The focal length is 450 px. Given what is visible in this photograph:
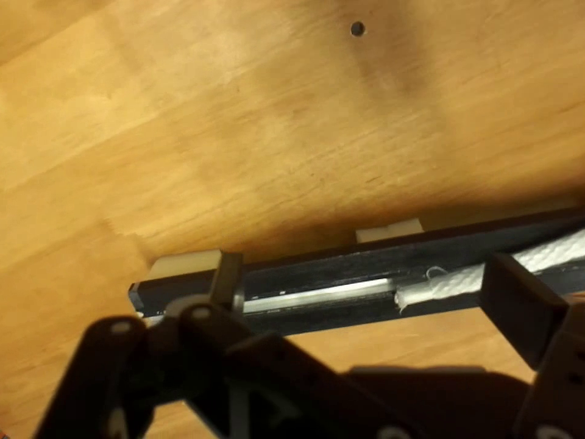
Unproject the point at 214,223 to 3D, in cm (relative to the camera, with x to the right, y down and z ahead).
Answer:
(-6.6, 0.3, 37.4)

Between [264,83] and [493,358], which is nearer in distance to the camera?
[264,83]

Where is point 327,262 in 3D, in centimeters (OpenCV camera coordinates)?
(2.5, 3.1, 32.4)

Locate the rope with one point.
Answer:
[572, 246]

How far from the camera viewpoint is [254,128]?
1.100 ft

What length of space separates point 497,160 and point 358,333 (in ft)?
0.657

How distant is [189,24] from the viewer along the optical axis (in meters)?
0.300

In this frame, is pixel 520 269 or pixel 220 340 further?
pixel 520 269

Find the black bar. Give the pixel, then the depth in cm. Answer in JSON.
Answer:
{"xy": [318, 274], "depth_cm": 32.8}

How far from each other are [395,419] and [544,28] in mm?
320

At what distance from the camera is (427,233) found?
32.4 cm

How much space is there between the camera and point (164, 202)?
36.4 cm

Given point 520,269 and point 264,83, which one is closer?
point 520,269

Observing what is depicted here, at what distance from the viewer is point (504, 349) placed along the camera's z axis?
444 millimetres

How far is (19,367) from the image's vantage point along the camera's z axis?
0.454 m

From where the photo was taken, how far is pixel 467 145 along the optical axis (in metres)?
0.343

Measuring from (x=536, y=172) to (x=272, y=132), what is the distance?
8.19 inches

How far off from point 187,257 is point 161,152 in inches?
3.64

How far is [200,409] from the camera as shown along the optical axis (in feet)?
0.367
